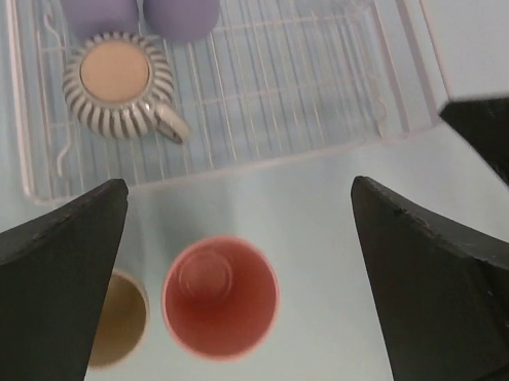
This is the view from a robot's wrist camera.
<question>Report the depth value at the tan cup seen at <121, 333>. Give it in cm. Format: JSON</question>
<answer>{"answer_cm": 37.9}</answer>
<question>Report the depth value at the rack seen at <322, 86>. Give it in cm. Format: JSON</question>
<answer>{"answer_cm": 52.2}</answer>
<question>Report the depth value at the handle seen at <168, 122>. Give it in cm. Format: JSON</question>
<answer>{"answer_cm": 37.1}</answer>
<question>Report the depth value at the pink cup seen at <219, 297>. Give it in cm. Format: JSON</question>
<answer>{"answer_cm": 41.0}</answer>
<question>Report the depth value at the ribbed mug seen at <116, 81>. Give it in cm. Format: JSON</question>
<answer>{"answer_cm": 35.1}</answer>
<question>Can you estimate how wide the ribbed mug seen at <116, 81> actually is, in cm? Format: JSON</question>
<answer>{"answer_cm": 9.7}</answer>
